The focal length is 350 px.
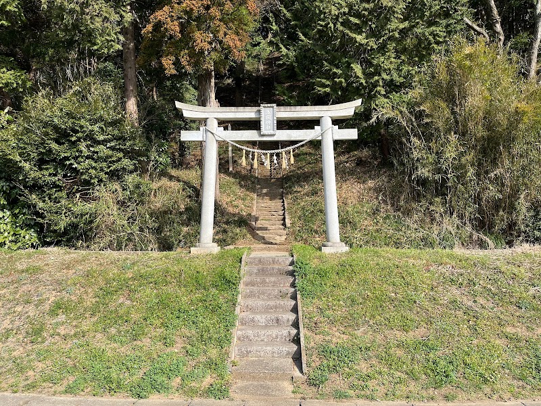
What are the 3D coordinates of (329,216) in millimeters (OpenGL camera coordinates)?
(1313, -293, -7832)

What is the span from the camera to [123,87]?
13391 millimetres

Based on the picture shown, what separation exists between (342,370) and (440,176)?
7.06 meters

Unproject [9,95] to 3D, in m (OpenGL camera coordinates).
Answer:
(-8.27, 3.40, -11.20)

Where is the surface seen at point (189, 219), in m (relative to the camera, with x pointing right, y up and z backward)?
(-2.55, -0.52, -11.06)

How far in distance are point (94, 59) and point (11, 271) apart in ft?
29.3

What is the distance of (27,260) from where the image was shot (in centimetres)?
747

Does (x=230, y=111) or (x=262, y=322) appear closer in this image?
(x=262, y=322)

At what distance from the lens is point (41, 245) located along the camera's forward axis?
9.36 meters

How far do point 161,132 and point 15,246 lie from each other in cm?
648

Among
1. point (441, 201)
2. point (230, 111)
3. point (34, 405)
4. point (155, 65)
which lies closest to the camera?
point (34, 405)

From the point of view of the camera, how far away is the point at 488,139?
362 inches

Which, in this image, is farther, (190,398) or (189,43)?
(189,43)

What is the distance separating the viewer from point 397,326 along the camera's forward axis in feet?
17.5

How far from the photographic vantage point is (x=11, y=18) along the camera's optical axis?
32.1ft

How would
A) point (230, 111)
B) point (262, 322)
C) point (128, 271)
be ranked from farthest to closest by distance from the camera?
point (230, 111), point (128, 271), point (262, 322)

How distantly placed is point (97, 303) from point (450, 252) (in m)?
6.78

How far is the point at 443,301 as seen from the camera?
5.75 m

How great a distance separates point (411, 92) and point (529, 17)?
32.2 feet

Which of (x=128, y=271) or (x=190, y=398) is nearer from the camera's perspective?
(x=190, y=398)

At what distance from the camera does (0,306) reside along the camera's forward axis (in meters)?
6.09

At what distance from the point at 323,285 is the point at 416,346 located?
170 cm

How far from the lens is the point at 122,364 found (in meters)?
4.86
